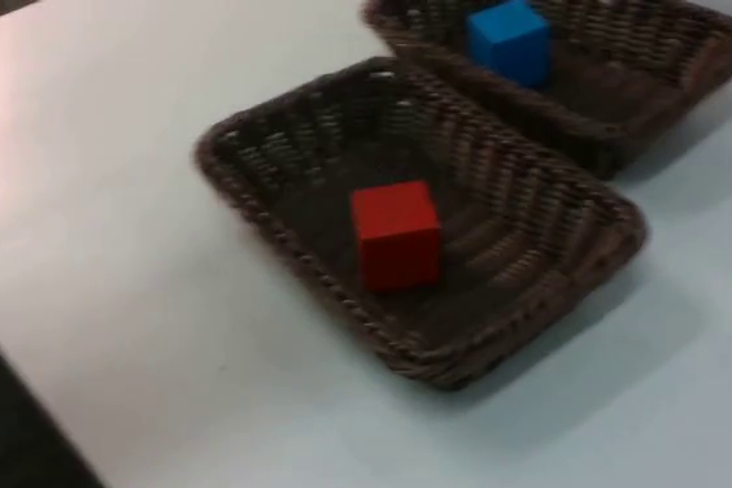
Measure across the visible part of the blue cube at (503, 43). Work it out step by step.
True size ≈ 6.4 cm
Edge pixels: (469, 43), (548, 43)
Apparent size = 548 - 469 = 79 px
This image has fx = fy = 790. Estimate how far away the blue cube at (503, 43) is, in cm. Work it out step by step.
Distance = focal length × true size / apparent size = 790 × 6.4 / 79 = 64.0 cm
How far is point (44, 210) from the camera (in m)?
0.63
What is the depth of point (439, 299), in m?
0.52
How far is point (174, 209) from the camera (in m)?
0.62
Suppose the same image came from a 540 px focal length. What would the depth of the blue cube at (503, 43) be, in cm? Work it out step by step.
Distance = focal length × true size / apparent size = 540 × 6.4 / 79 = 43.7 cm
